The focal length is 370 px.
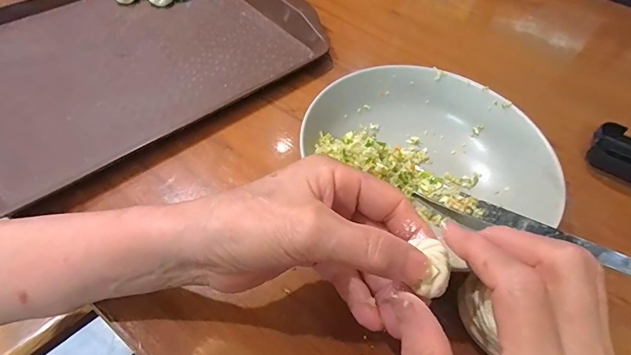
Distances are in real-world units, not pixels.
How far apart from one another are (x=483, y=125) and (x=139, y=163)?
0.315 meters

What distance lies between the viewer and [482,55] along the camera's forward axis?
1.092 m

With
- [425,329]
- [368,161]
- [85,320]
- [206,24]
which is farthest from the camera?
[206,24]

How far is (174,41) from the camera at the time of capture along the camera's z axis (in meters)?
0.429

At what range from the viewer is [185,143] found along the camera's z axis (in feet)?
1.127

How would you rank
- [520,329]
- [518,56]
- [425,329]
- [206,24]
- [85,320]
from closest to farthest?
1. [520,329]
2. [425,329]
3. [85,320]
4. [206,24]
5. [518,56]

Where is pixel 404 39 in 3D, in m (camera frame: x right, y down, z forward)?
(0.239, -0.373, 1.040)

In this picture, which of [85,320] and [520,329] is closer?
[520,329]

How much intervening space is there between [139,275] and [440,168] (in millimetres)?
266

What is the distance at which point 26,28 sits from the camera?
0.426 metres

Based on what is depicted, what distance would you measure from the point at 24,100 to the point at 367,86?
346mm

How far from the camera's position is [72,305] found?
23.3cm

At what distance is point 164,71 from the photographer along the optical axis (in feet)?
1.305

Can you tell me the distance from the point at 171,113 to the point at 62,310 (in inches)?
7.81

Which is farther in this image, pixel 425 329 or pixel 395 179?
pixel 395 179

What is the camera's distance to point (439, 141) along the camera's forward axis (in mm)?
369

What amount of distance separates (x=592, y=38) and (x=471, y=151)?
2.872 ft

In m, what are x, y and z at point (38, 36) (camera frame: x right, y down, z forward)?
(-0.330, -0.168, 0.419)

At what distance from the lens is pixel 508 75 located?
3.599 feet

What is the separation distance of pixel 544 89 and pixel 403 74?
3.013 feet

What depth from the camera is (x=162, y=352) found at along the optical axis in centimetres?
24.4

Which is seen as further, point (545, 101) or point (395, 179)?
point (545, 101)

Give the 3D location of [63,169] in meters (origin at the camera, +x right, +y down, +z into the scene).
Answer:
(-0.213, -0.006, 0.299)
